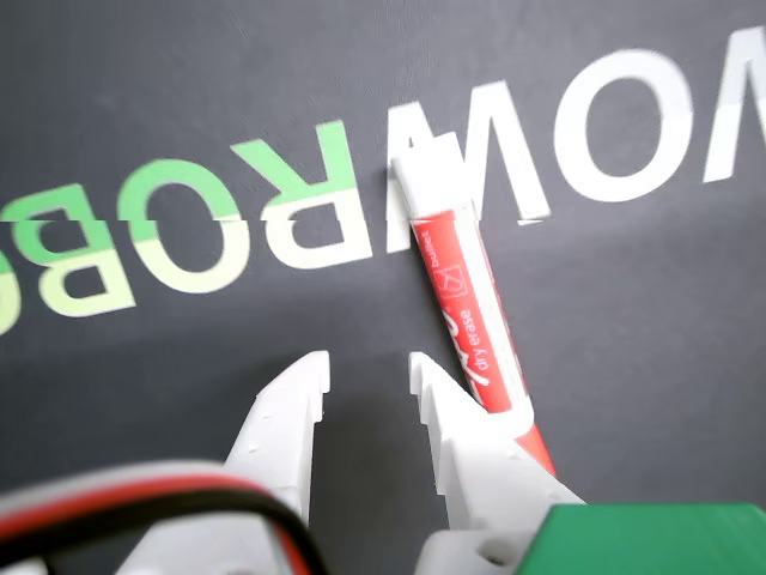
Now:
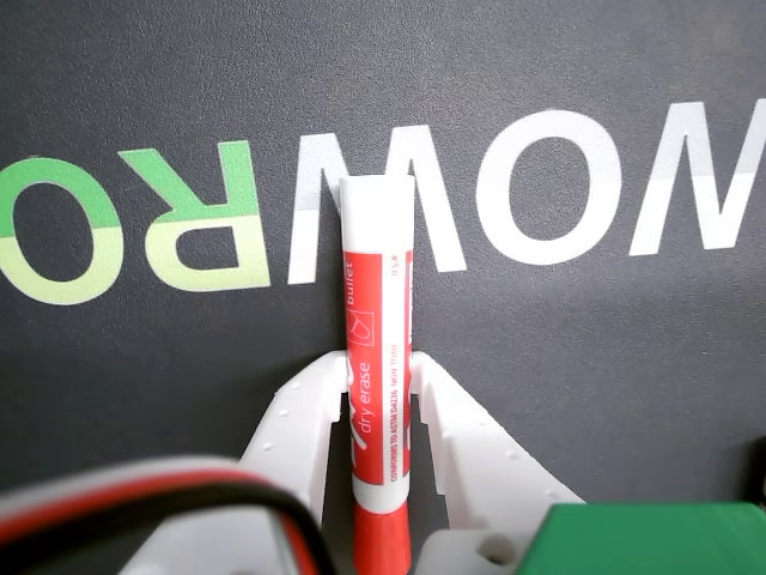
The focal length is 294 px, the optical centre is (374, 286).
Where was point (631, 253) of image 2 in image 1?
[706, 179]
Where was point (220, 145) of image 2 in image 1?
[318, 127]
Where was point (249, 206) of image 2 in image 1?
[347, 181]
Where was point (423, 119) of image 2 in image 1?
[500, 76]
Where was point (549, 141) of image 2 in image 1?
[622, 81]
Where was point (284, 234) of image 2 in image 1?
[380, 204]
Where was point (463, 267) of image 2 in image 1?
[548, 212]
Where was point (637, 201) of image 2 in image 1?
[709, 129]
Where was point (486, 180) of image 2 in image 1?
[564, 126]
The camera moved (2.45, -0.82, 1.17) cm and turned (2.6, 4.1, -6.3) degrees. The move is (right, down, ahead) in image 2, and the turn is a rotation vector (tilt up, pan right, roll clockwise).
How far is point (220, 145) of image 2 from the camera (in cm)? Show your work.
Match in image 1: (318, 127)
Lens distortion: small
Without the rotation = (318, 127) rotated by (-2.6, -4.1, 6.3) degrees = (315, 136)
Disparity in x = 315 - 220 = 95 px
Pixels from centre = 315 - 374 = -59 px
Depth = (focal length * move right - pixels from centre * move ahead) / disparity = (294 * 2.45 - (-59) * 1.17) / 95 = (720.3 - (-69.03)) / 95 = 789.33 / 95 = 8.3 cm
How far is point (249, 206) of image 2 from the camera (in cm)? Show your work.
Match in image 1: (347, 181)
Lens distortion: small
Without the rotation = (347, 181) rotated by (-2.6, -4.1, 6.3) degrees = (337, 192)
Disparity in x = 337 - 249 = 88 px
Pixels from centre = 337 - 374 = -37 px
Depth = (focal length * move right - pixels from centre * move ahead) / disparity = (294 * 2.45 - (-37) * 1.17) / 88 = (720.3 - (-43.29)) / 88 = 763.59 / 88 = 8.7 cm
